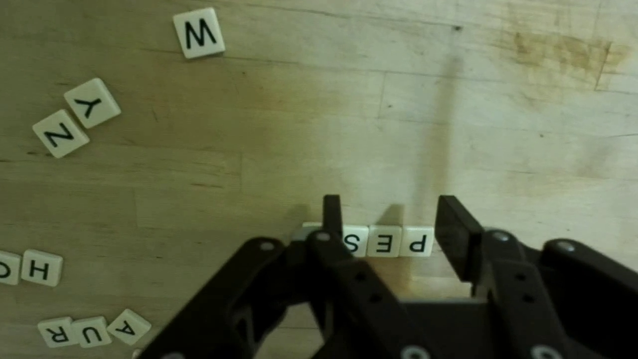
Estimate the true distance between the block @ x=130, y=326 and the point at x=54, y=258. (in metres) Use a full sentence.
The direct distance between the block @ x=130, y=326 and the point at x=54, y=258 works out to 0.06 metres.
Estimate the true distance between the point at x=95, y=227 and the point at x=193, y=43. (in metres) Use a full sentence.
The direct distance between the point at x=95, y=227 and the point at x=193, y=43 works out to 0.11 metres.
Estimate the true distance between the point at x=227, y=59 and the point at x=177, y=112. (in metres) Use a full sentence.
The direct distance between the point at x=227, y=59 and the point at x=177, y=112 works out to 0.04 metres.
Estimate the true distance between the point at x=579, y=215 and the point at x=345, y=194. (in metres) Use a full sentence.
The direct distance between the point at x=579, y=215 and the point at x=345, y=194 works out to 0.14 metres.
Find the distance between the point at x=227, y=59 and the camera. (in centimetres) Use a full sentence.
From the lens, the point at x=227, y=59 is about 17 centimetres away.
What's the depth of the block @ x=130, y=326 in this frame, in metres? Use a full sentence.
Seen from the camera, the block @ x=130, y=326 lies at a depth of 0.22 metres.
